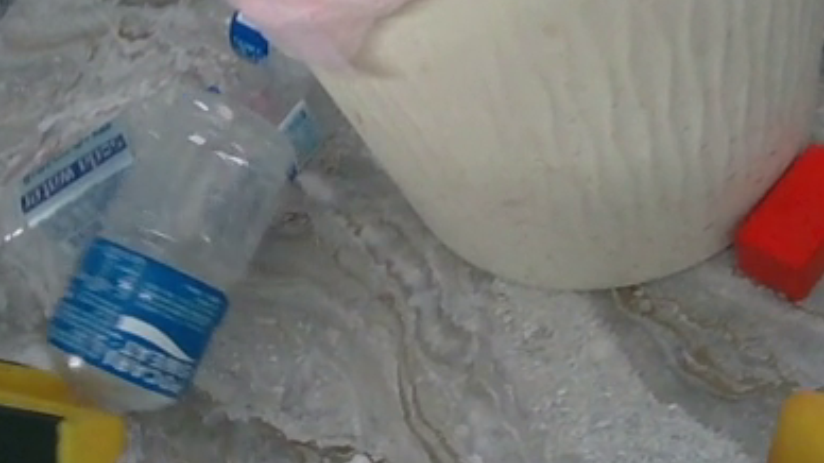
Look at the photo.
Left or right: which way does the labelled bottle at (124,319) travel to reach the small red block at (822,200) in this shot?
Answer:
Right.
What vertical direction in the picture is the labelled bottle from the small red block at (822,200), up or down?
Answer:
Down.
